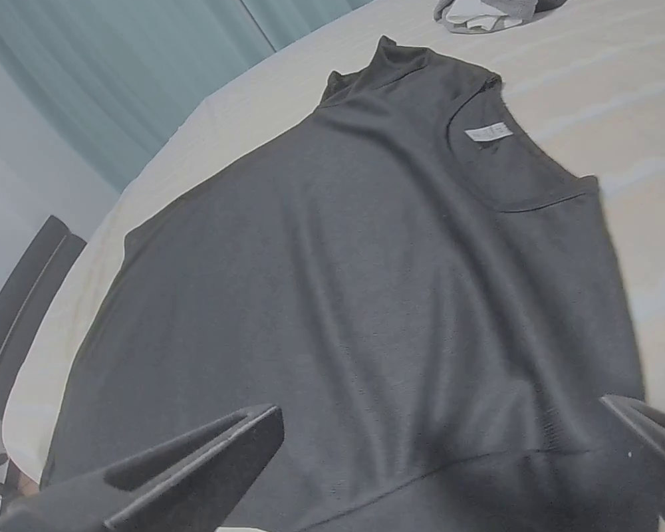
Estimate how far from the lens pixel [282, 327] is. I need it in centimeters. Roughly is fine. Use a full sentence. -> Seen from the camera, pixel [282, 327] lies at a depth of 24 cm.
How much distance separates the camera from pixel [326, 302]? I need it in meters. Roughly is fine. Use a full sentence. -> Seen from the camera, pixel [326, 302] lies at a depth of 0.23 m.
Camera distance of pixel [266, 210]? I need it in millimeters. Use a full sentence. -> The camera sees pixel [266, 210] at a depth of 355 mm.
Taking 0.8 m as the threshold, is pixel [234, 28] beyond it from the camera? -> Yep
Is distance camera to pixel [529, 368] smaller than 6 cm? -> Nope
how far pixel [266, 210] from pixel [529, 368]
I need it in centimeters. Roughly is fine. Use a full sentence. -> As the crow flies, pixel [266, 210] to pixel [529, 368] is 29 cm.
